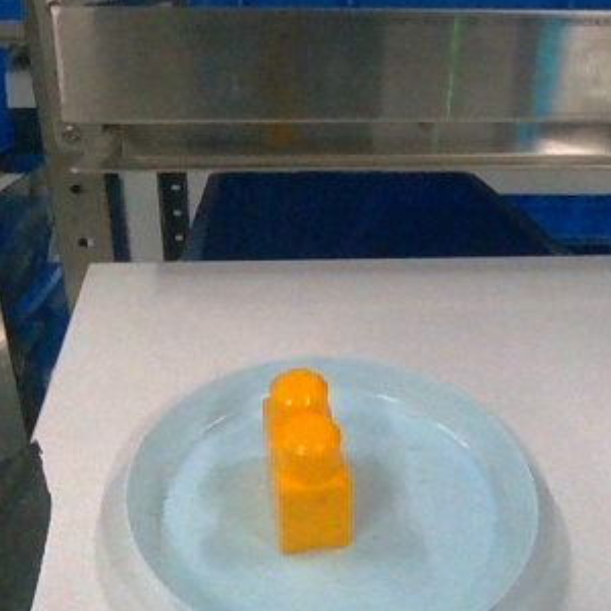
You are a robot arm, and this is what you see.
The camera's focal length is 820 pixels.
the glossy orange-yellow plastic brick seen at (306,463) size along longest axis ... 7.7 centimetres
the glossy orange-yellow plastic brick seen at (306,463) width, estimated ... 3.2 centimetres
camera depth of the glossy orange-yellow plastic brick seen at (306,463) ... 33.3 centimetres
